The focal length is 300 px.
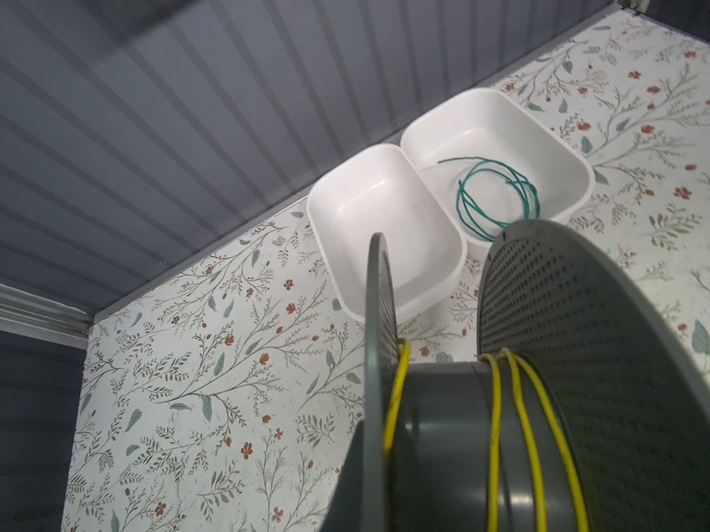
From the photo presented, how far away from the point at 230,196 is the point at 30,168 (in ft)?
0.792

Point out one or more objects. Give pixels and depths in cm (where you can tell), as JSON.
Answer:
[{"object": "grey spool", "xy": [597, 345], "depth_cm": 7.6}, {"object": "green cable", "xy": [495, 193]}, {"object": "yellow cable", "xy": [495, 415]}]

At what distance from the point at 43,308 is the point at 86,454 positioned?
27.0 cm

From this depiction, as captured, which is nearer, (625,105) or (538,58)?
(625,105)

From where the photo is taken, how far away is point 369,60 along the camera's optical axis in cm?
46.6

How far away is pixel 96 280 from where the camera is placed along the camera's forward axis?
59.5cm

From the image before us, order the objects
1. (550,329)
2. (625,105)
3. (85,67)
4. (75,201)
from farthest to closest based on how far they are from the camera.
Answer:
(75,201), (625,105), (85,67), (550,329)

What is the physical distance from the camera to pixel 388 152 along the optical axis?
0.442m

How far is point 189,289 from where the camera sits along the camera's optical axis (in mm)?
553

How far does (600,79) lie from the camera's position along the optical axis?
0.439m

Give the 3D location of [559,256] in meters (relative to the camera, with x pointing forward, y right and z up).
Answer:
(0.093, 0.067, 0.003)

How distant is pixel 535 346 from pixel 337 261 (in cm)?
32.4

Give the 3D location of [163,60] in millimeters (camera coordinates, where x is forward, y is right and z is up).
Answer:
(391, -235, 238)

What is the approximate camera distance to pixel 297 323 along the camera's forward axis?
0.443 metres

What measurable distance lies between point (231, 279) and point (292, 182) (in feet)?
0.655

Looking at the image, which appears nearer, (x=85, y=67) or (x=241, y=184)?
(x=85, y=67)

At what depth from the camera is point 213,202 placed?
0.557 meters

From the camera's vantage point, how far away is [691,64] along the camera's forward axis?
39.4 cm
